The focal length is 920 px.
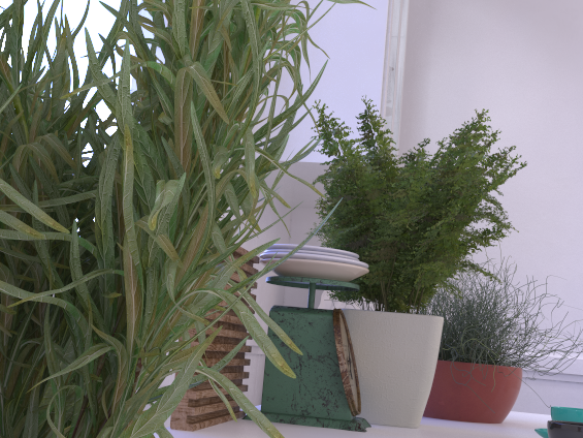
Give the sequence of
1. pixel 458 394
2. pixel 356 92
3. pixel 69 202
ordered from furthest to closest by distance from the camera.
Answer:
1. pixel 356 92
2. pixel 458 394
3. pixel 69 202

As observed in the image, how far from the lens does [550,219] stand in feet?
10.9

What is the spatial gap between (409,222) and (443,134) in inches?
86.3

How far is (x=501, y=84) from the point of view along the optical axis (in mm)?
3431

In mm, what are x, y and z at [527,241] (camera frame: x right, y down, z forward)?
(854, 81, 3329)

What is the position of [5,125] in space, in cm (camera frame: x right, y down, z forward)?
(-10, -3, 30)

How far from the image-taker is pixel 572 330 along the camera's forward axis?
10.7 ft

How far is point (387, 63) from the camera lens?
2.55m

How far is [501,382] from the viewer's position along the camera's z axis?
1679 mm

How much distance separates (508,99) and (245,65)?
328cm

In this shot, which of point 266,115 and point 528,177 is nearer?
point 266,115

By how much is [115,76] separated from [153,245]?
0.04 m

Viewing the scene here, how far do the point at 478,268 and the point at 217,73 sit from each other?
132 cm

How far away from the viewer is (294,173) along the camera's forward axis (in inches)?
106

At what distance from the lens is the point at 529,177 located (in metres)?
3.36

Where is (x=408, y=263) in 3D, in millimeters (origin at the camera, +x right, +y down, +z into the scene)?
(180, 69, 1415)

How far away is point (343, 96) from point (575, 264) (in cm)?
125

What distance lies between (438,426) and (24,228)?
4.48ft

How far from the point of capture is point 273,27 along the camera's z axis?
28cm

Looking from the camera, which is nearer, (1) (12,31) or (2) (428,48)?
(1) (12,31)

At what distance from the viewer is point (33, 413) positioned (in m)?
0.27

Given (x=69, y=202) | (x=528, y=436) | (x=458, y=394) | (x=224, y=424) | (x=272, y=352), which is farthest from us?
(x=458, y=394)

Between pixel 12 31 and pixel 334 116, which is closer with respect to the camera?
pixel 12 31
